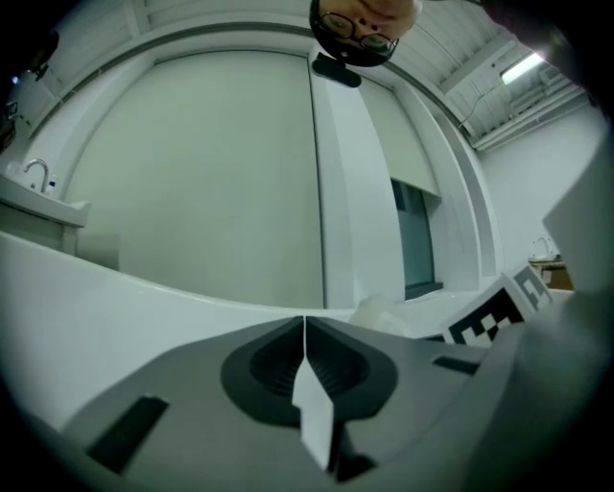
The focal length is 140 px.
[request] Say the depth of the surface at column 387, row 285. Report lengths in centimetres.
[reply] 38.7
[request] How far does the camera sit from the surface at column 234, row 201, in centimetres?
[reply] 45.3
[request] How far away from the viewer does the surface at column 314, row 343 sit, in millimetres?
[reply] 90
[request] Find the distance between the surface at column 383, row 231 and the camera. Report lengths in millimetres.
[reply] 414
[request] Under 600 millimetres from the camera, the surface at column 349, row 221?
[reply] Yes.
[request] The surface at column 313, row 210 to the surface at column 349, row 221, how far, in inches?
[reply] 7.6
